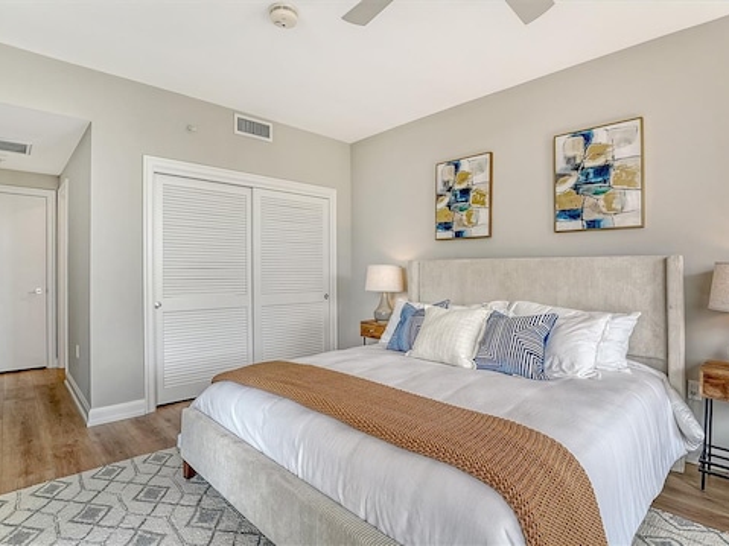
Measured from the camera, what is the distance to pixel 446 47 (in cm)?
279

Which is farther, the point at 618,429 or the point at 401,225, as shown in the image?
the point at 401,225

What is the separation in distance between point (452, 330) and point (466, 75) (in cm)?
197

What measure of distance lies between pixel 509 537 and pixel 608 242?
237 centimetres

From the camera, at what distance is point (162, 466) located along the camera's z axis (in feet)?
8.54

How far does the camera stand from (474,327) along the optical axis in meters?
2.62

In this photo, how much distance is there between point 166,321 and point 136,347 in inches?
12.1

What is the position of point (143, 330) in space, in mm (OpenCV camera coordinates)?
(-1799, 474, 3523)

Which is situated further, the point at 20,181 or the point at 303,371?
the point at 20,181

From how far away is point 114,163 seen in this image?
132 inches

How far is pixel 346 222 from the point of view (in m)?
4.92

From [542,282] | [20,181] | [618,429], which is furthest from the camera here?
[20,181]

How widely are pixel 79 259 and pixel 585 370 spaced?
3986 mm

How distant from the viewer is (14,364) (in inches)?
199

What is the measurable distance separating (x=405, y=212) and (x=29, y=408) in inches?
149

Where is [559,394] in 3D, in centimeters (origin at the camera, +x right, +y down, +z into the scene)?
(91, 57, 191)

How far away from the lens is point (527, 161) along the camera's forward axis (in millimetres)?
3248

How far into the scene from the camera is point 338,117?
4130 mm

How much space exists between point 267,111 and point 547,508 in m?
3.88

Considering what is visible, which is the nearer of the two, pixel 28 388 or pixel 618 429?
pixel 618 429

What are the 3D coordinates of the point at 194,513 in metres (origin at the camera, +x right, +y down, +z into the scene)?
(-0.83, 1.18, 2.10)

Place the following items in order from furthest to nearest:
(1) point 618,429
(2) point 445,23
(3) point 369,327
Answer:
1. (3) point 369,327
2. (2) point 445,23
3. (1) point 618,429

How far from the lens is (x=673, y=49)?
99.7 inches
